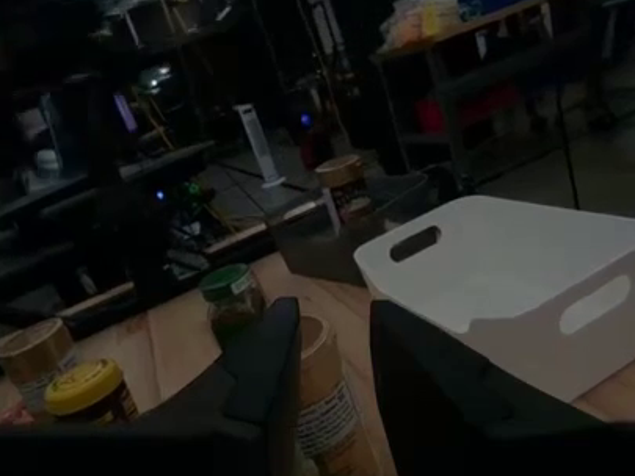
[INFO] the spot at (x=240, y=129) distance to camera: 441 centimeters
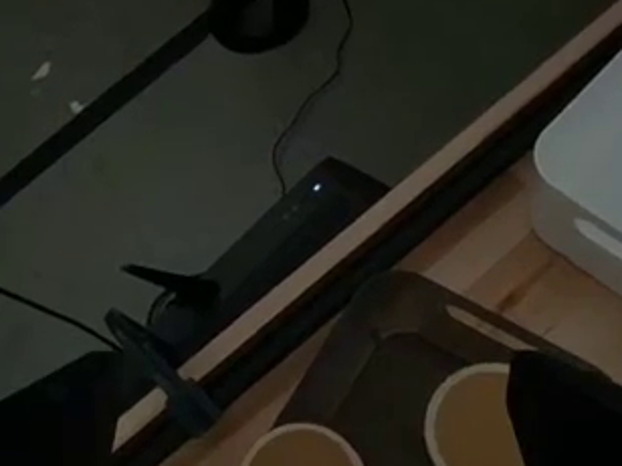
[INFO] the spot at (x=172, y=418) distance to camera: 40 centimeters
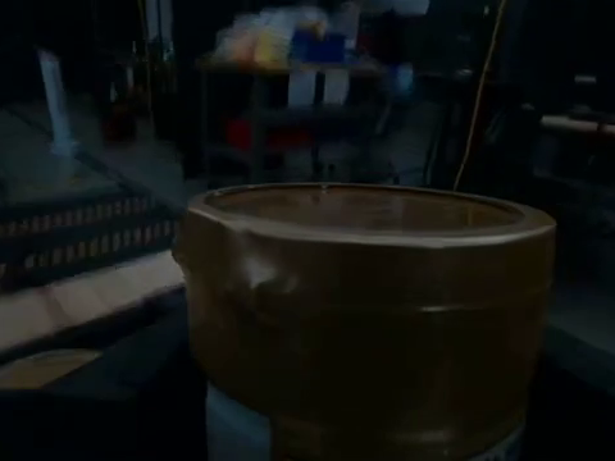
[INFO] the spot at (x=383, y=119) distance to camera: 348 centimeters
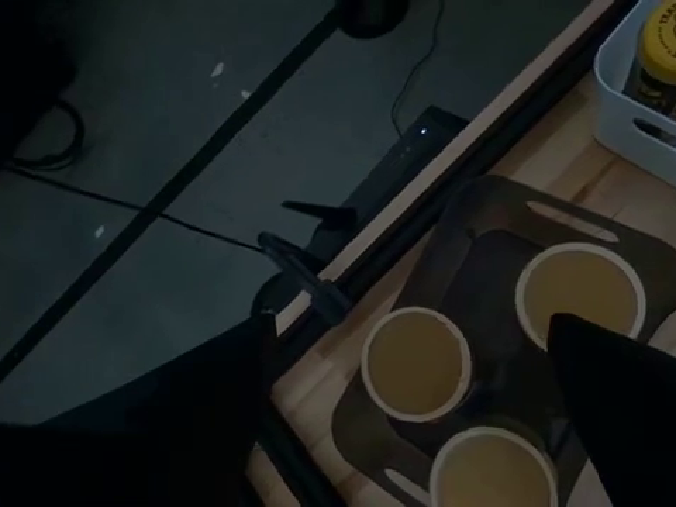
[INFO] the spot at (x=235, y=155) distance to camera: 156 centimeters
